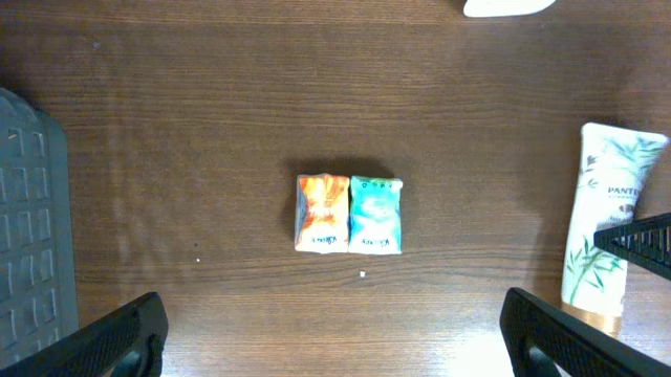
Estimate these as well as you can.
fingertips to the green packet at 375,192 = 24 centimetres
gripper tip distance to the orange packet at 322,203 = 23 centimetres
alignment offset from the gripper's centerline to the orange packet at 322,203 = left: 1 centimetre, down: 8 centimetres
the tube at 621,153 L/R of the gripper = right
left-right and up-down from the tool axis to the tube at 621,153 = right: 30 centimetres / down: 5 centimetres
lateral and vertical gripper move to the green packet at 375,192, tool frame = right: 4 centimetres / down: 7 centimetres
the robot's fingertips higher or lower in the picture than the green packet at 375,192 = lower
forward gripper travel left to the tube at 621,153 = 26 centimetres
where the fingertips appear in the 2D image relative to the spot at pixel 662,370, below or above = above
